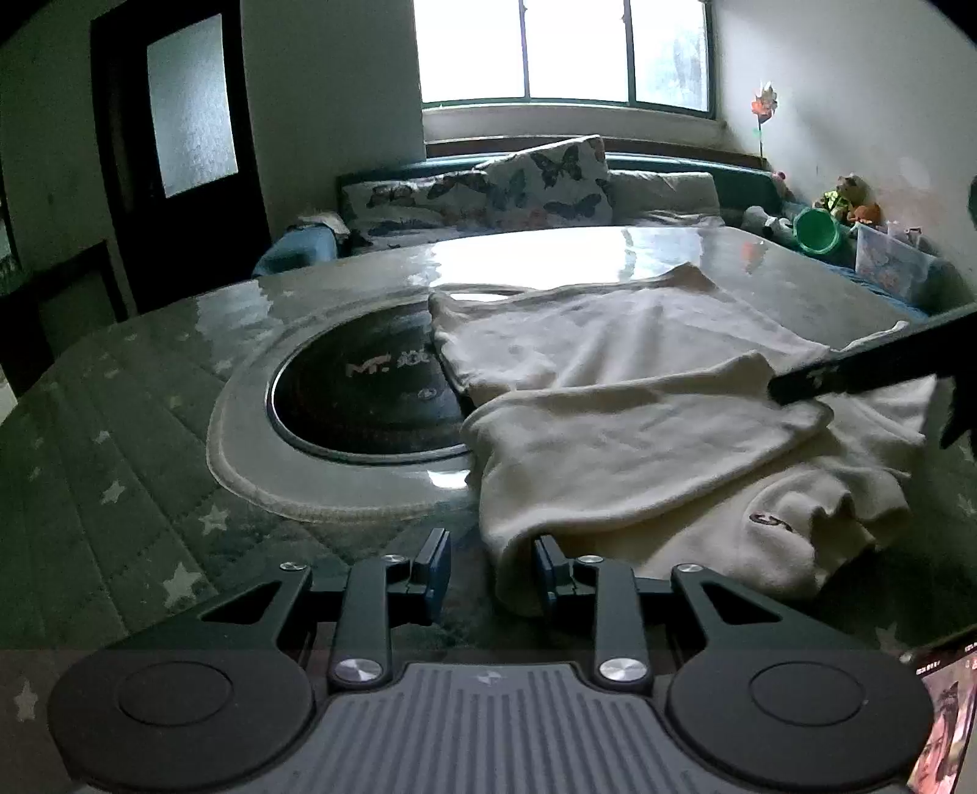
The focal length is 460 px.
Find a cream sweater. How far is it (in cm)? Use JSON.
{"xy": [617, 391], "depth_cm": 25.1}
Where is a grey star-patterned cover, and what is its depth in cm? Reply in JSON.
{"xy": [110, 465], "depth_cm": 25.3}
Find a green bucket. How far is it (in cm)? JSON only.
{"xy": [816, 229], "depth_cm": 165.2}
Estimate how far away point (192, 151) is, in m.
1.806
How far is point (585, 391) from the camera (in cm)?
25.0
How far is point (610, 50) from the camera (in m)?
2.098
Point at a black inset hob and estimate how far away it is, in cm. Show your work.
Pixel: (367, 391)
Endpoints: (276, 425), (443, 371)
Span in pixels = √((443 − 276)² + (425 − 371)²) = 176 px
Physical span ≈ 12.3 cm
Distance = focal length × physical span ÷ span in pixels = 460 × 12.3 ÷ 176 = 32.1 cm
